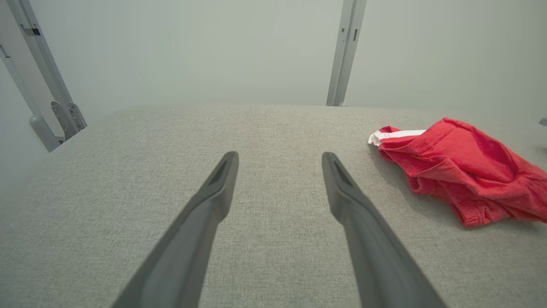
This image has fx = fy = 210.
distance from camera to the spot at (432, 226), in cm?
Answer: 21.1
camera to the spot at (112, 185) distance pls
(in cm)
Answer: 24.8
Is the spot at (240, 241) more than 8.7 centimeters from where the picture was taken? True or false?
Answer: True
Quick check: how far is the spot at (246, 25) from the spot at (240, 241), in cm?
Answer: 66.6
